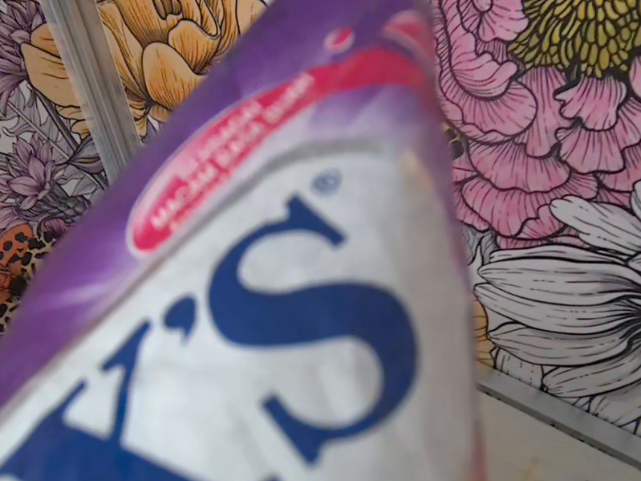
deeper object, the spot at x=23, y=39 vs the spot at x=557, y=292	the spot at x=23, y=39
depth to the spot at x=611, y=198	38.9 cm
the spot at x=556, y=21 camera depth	35.7 cm
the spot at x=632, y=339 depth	43.2 cm
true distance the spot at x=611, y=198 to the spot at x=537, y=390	19.6 cm
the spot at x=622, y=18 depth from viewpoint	33.9 cm
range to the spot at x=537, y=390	51.0 cm
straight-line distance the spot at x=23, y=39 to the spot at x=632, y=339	62.4 cm
